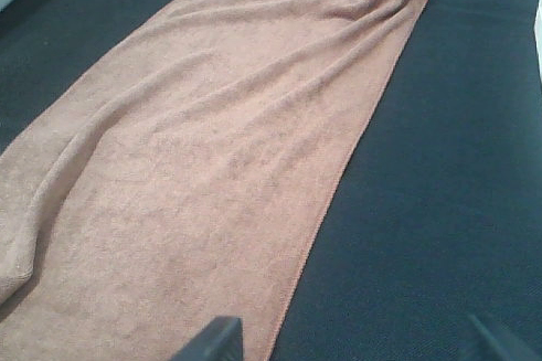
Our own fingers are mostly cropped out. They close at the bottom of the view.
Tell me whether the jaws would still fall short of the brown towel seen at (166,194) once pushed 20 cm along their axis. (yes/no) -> Yes.
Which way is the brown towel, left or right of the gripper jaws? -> Left.
